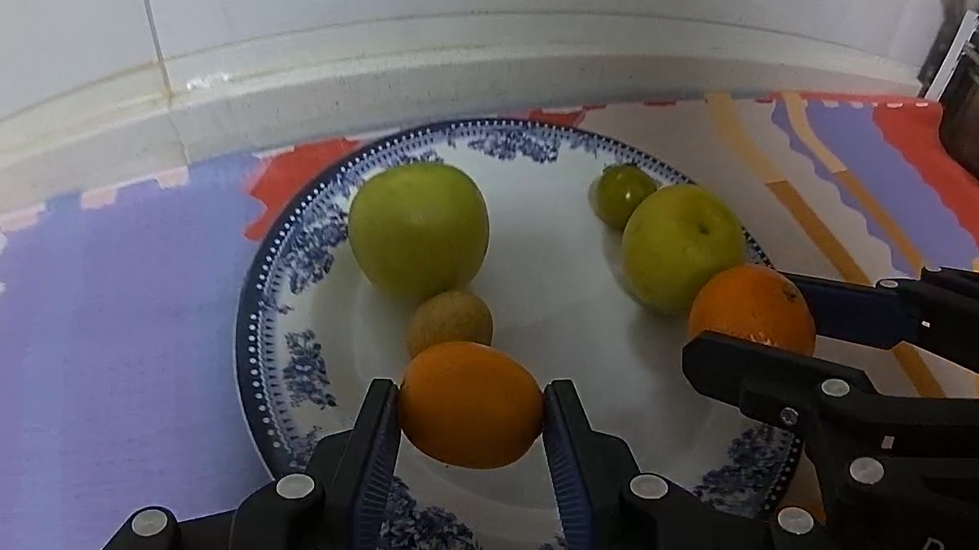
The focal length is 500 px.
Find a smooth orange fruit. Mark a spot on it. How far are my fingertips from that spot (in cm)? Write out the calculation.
Where the fingertips would meet: pixel (469, 397), depth ≈ 13.1 cm
Smooth orange fruit: pixel (469, 405), depth ≈ 10.3 cm
Ahead = object depth − fingertip depth = 10.3 − 13.1 = -2.8 cm
Right of the fingertips ≈ 0.0 cm
Down from the fingertips ≈ -0.6 cm
Straight-line distance = √(ahead² + right² + down²) = √((-2.8)² + 0.0² + (-0.6)²) = 2.9 cm
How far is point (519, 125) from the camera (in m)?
0.244
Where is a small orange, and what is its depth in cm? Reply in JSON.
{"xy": [754, 303], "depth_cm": 12.2}
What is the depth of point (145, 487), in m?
0.129
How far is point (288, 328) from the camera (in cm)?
16.1
